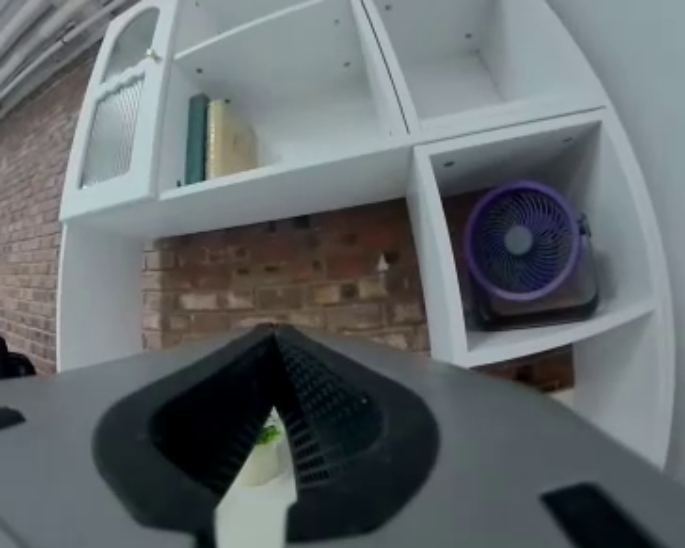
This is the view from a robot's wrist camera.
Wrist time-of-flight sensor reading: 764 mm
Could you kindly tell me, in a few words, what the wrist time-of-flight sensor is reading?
764 mm

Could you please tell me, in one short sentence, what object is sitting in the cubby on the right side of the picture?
It is a fan with a purple rim.

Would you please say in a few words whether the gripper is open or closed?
It is closed.

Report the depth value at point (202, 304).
Approx. 73.1 cm.

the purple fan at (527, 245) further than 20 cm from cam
Yes.

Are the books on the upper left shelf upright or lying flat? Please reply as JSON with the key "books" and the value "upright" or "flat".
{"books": "upright"}

